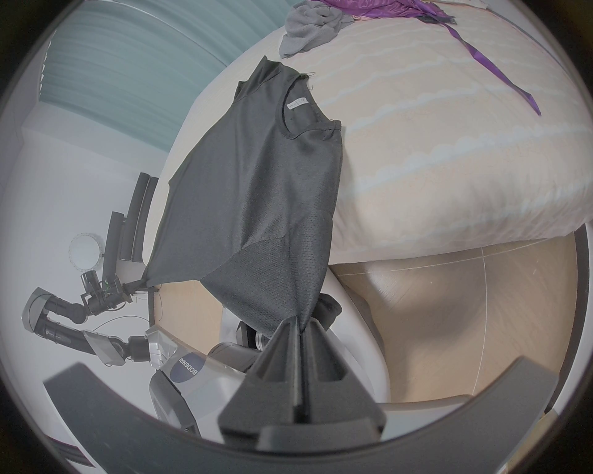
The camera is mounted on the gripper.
So how far away from us is the spot at pixel 296,207 in this picture, in centimeters? 16.0 centimetres
distance from camera to the spot at pixel 201,231, in centimeters? 26.6 centimetres
Which of the spot at pixel 223,374 and the spot at pixel 412,344 is at the greater distance from the camera? the spot at pixel 412,344
Now determine: the spot at pixel 167,147 or the spot at pixel 332,135, which is farther from the camera? the spot at pixel 167,147
From the camera, how far is the spot at pixel 417,236, in centimeters? 13.6 centimetres
